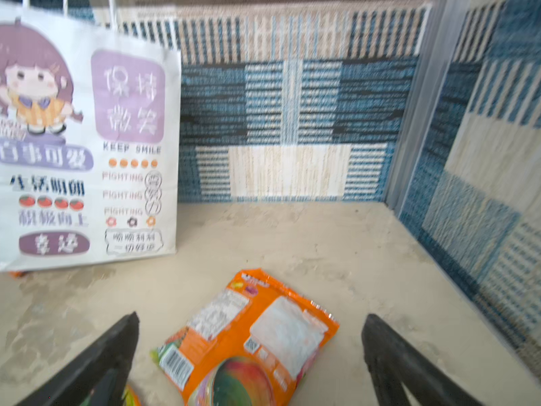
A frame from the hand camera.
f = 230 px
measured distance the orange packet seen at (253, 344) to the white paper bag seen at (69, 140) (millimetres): 276
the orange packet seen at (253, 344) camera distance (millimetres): 211
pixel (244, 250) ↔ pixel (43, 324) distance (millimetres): 262
